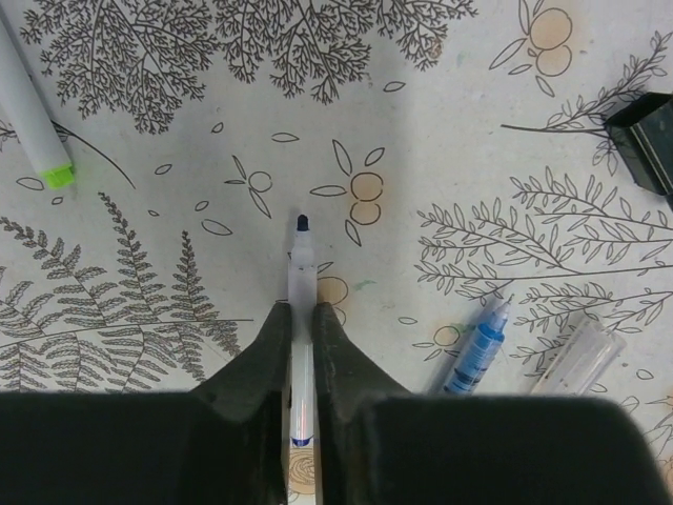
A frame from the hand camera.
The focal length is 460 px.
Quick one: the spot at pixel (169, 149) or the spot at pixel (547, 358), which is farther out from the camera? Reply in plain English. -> Seen from the camera, of the spot at pixel (547, 358) and the spot at pixel (169, 149) the further one is the spot at pixel (547, 358).
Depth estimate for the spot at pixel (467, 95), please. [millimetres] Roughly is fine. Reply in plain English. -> The camera is separated from the spot at pixel (467, 95) by 125 millimeters.
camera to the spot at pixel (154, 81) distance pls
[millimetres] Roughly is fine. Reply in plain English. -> Looking through the camera, the spot at pixel (154, 81) is about 124 millimeters away.
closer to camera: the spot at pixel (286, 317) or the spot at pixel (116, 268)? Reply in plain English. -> Of the two, the spot at pixel (286, 317) and the spot at pixel (116, 268), the one nearest the camera is the spot at pixel (286, 317).
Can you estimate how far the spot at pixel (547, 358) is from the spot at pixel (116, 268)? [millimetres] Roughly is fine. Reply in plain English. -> The actual distance between the spot at pixel (116, 268) and the spot at pixel (547, 358) is close to 148 millimeters.
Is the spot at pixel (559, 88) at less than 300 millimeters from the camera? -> Yes.
